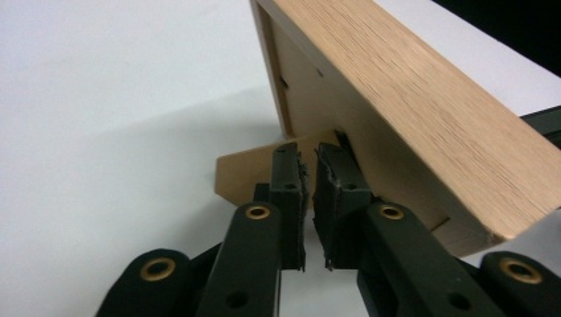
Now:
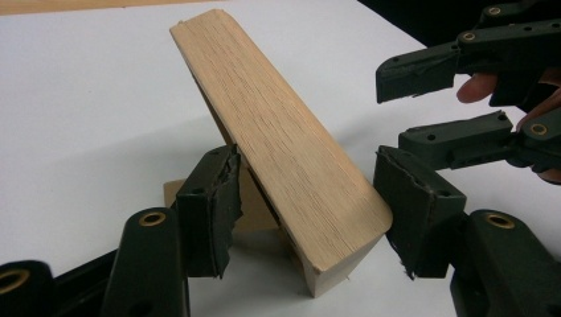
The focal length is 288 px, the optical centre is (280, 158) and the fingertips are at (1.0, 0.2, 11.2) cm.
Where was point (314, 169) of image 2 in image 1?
[463, 113]
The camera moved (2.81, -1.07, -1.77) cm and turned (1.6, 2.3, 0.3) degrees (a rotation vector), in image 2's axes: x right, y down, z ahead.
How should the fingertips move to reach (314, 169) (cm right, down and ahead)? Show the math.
Match in image 1: (463, 113)
Lens distortion: small
With the camera's turn undone = (463, 113) rotated by (-1.6, -2.3, -0.3) degrees = (446, 121)
Parallax in x = 446 - 314 = 132 px
Pixels from centre = 446 - 280 = 166 px
Depth = (focal length · move right - pixels from centre · move ahead) / parallax = (288 · 2.81 - 166 · (-1.77)) / 132 = (809.28 - (-293.82)) / 132 = 1103.1 / 132 = 8.4 cm
Right of the camera = (x - centre x) · depth / focal length = (314 - 280) · 8.4 / 288 = 1.0 cm
Down from the camera = (y - centre y) · depth / focal length = (169 - 158) · 8.4 / 288 = 0.3 cm
Offset = (right, down, depth) - fingertips = (1.0, 0.3, 8.4) - (1.0, 0.2, 11.2) = (0.0, 0.1, -2.8) cm
Would the fingertips close on that exact spot? maybe
